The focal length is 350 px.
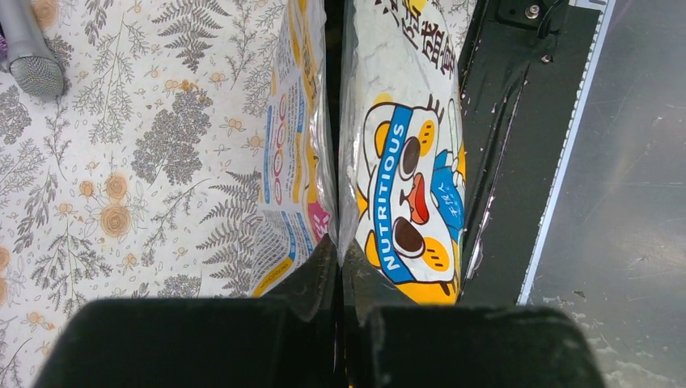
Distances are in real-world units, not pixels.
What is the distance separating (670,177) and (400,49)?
0.36 m

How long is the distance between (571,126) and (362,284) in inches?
15.28

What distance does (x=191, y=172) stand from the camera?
0.41m

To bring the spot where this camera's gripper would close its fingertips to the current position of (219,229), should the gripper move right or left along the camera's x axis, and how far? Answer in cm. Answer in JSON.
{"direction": "left", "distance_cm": 14.5}

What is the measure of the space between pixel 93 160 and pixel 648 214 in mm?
639

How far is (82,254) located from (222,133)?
0.746 feet

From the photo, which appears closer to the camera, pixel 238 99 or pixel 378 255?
pixel 378 255

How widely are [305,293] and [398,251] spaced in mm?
115

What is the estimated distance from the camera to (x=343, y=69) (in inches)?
6.78

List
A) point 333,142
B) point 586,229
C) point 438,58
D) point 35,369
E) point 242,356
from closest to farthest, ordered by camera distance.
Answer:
point 242,356 < point 333,142 < point 438,58 < point 586,229 < point 35,369

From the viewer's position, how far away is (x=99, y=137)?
0.43 metres

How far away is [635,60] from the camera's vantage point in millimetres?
373

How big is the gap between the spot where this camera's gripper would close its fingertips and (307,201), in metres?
0.03

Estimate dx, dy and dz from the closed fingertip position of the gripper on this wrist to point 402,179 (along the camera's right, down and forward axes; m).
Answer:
(0.035, -0.029, 0.047)

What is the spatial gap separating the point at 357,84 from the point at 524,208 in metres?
0.28

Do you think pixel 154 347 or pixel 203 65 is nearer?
pixel 154 347

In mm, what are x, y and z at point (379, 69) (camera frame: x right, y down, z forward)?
(18, -67, 182)

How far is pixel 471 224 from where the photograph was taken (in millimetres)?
380

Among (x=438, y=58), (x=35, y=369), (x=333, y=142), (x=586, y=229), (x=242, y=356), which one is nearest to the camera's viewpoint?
(x=242, y=356)

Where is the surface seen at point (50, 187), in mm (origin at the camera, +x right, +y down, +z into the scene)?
(-368, -13, 430)

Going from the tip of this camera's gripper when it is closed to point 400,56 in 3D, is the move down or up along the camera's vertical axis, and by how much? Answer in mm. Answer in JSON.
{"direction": "up", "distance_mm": 97}

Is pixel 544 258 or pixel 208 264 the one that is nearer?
pixel 544 258

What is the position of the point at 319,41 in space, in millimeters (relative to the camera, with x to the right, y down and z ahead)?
(-12, -74, 165)

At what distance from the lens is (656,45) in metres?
0.37

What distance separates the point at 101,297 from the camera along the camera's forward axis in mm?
417

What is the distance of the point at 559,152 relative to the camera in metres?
0.38

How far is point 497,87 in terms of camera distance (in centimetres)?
38.6
